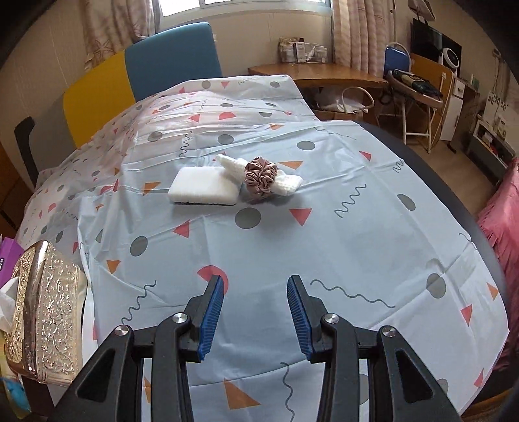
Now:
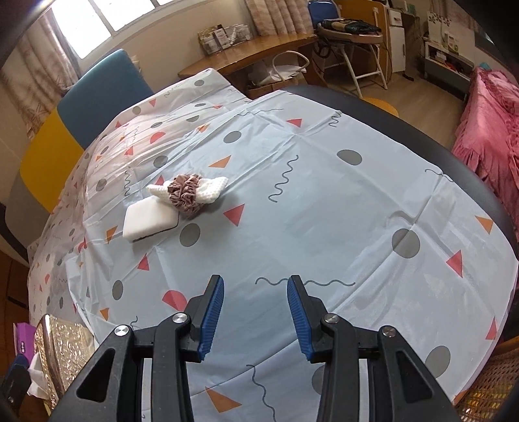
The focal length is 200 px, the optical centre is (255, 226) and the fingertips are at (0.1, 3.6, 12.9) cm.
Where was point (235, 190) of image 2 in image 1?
[304, 193]
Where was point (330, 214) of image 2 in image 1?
[385, 243]
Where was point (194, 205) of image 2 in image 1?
[266, 191]
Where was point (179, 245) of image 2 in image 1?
[233, 224]
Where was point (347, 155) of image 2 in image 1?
[405, 200]
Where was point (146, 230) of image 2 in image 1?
[200, 197]
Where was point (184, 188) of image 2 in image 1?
[265, 170]
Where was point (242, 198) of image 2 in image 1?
[310, 202]
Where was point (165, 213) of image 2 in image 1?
[227, 188]
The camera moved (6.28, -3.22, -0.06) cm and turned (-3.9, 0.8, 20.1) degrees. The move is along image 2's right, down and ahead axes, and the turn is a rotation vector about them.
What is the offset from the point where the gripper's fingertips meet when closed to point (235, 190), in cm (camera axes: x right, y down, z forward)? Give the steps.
In image 1: (304, 193)
Lens distortion: small
Corrected for the turn = (304, 193) rotated by (3.9, -0.8, -20.1) degrees = (285, 165)
Shift in x = 285 − 235 = 50 px
Pixels from centre = 285 − 255 = 30 px
Depth = (focal length × move right − pixels from centre × move ahead) / shift = (200 × 6.28 − 30 × (-0.06)) / 50 = (1256 − (-1.8)) / 50 = 1257.8 / 50 = 25.2 cm
Right of the camera = (x − centre x) × depth / focal length = (235 − 255) × 25.2 / 200 = -2.5 cm
Down from the camera = (y − centre y) × depth / focal length = (190 − 226) × 25.2 / 200 = -4.5 cm
Offset = (right, down, depth) − fingertips = (-2.5, -4.5, 25.2) − (0.1, 3.6, 12.9) = (-2.6, -8.1, 12.3) cm
Between the fingers? no
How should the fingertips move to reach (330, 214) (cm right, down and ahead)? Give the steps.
In image 1: (385, 243)
Lens distortion: too large to triangulate
Depth by eye ≈ 18.9 cm
Right of the camera ≈ 7.5 cm
Down from the camera ≈ -1.2 cm
Offset = (right, down, depth) − fingertips = (7.5, -1.2, 18.9) − (0.1, 3.6, 12.9) = (7.4, -4.8, 6.0) cm
Between the fingers? no
